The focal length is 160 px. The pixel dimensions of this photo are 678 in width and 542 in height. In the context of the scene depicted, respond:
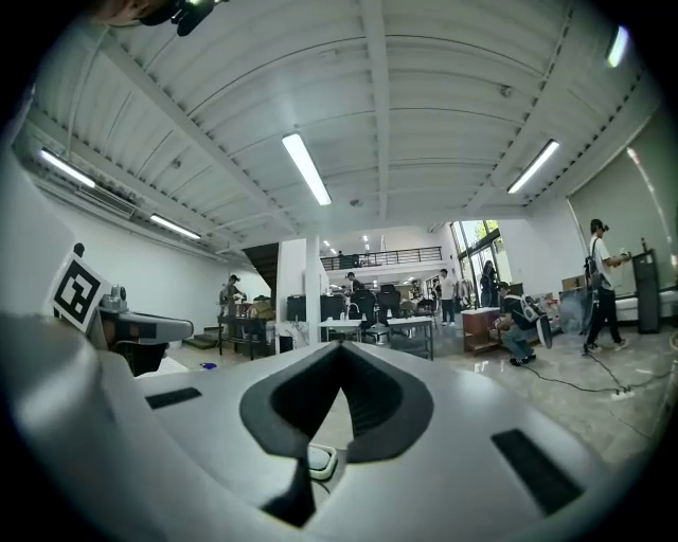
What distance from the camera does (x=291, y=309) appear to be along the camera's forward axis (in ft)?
11.73

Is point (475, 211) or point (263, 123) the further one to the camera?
point (475, 211)

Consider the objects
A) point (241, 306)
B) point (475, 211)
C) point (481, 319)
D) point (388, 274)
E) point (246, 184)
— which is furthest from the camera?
point (388, 274)

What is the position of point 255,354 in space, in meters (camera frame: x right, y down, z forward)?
(-1.979, 2.067, 3.201)

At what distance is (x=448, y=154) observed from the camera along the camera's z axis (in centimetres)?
176.7

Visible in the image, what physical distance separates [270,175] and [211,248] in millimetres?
3762

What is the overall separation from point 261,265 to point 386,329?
4036 millimetres

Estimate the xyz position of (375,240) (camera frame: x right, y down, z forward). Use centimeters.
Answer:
(122.0, -87.0, 556.2)

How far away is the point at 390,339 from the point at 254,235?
4.07 metres

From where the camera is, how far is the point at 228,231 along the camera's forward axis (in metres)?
3.63

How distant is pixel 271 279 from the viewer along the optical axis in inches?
196.09

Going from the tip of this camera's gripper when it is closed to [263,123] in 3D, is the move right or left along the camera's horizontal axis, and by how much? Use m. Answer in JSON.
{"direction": "left", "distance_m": 0.866}

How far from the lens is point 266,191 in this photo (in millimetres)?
2501

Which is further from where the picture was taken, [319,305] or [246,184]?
[319,305]

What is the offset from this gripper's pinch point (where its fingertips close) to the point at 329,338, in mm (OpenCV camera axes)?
(-229, 1511, 3154)

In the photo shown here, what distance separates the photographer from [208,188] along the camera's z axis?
2.16 m

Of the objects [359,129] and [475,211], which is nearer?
[359,129]

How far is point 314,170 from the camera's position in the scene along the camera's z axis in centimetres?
173.6

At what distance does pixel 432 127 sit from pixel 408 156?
528 mm

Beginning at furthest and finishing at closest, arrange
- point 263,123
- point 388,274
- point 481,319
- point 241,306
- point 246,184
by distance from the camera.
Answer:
point 388,274
point 241,306
point 481,319
point 246,184
point 263,123

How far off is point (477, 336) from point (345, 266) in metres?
4.40

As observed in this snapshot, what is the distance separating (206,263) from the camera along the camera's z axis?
14.163 feet

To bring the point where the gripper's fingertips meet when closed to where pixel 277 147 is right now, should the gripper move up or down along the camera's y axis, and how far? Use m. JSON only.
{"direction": "up", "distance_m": 1.566}

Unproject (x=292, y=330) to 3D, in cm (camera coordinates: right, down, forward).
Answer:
(-86.5, 118.0, 270.8)

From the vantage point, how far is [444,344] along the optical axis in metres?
2.83

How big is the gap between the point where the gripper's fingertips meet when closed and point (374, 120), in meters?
2.17

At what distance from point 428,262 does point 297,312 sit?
4.62m
